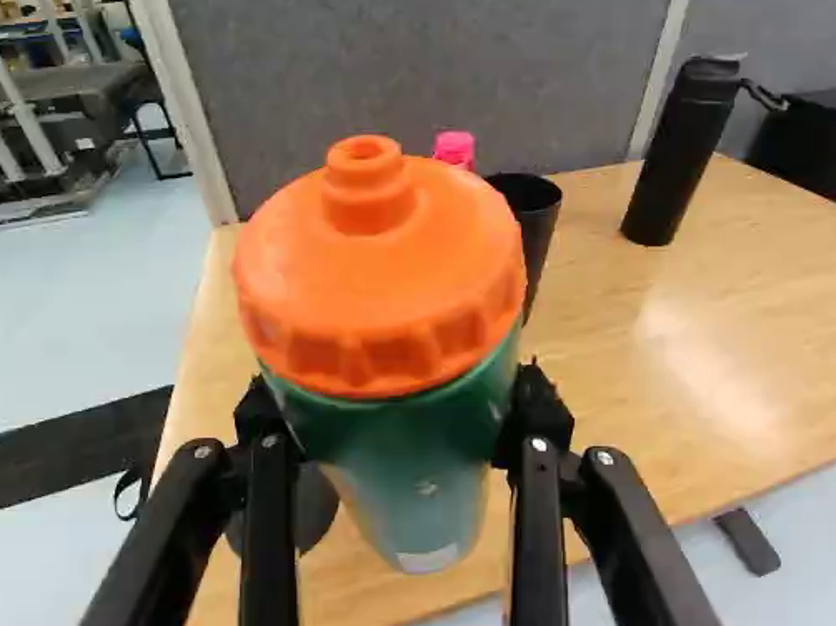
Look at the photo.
how wide the tall black flask at [696, 109] is? Answer in meters. Number only.
Answer: 0.07
Measure the pink cap at [457, 145] to the black cup at [533, 217], straight line. Answer in meters. Number only.
Answer: 0.18
